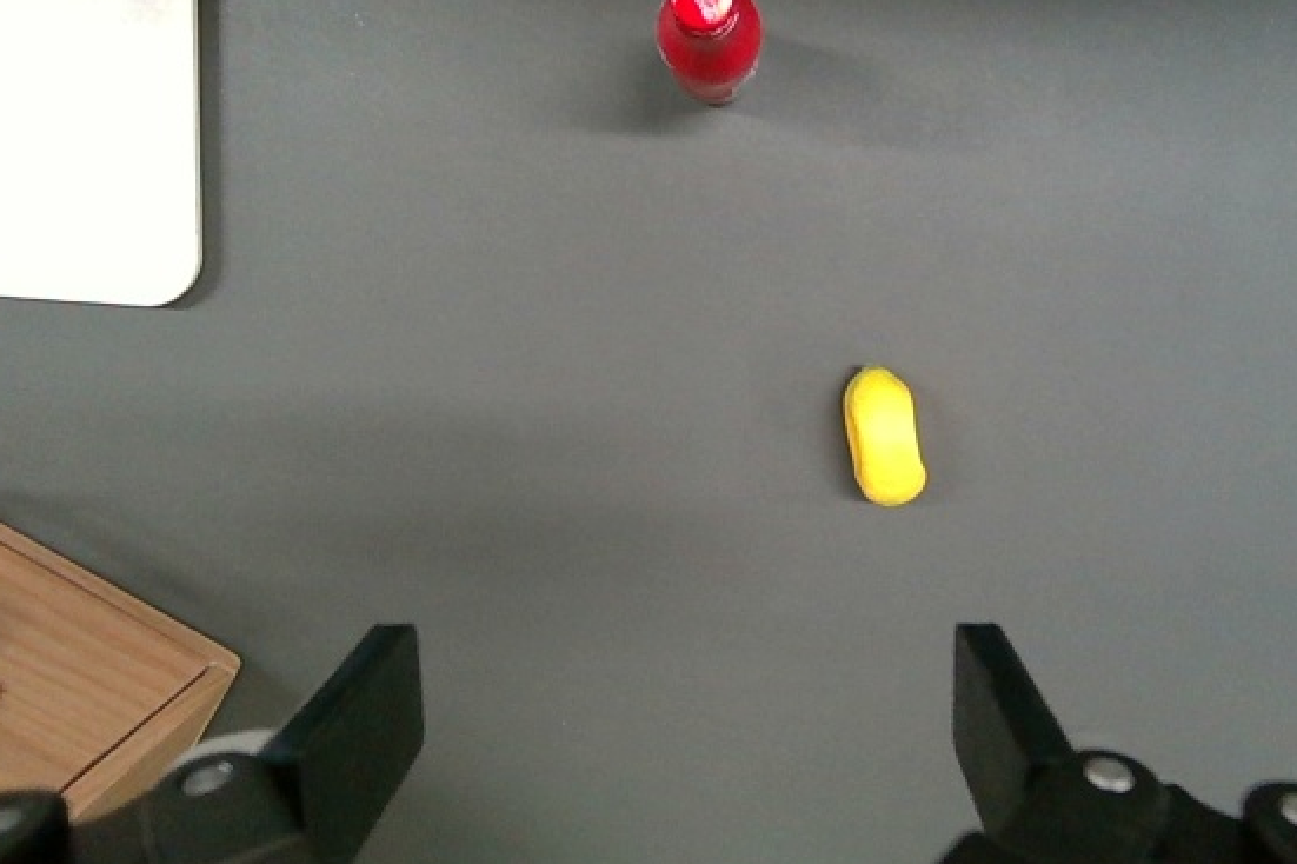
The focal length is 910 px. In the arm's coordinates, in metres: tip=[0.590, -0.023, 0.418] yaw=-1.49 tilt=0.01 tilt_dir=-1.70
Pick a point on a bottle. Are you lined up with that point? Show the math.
Bottle: at (709, 29)
Spot straight below the gripper: (717, 327)
Error right in the image ≈ 0.004 m
Error up in the image ≈ 0.150 m
Image right, in the arm's axes = (cos(yaw), sin(yaw)) = (cos(-1.49), sin(-1.49)) = (0.081, -0.997)
Image up, in the arm's axes = (-sin(yaw), cos(yaw)) = (0.997, 0.081)
Move = error right · image right + error up · image up = 0.004 · (0.081, -0.997) + 0.150 · (0.997, 0.081) = (0.150, 0.008) m
New position = tip + move = (0.590, -0.023) + (0.150, 0.008) = (0.740, -0.015) m
Distance to move = √(0.150² + 0.008²) = 0.150 m
Lined up (within 0.02 m)? 0.150 ≥ 0.02, so no
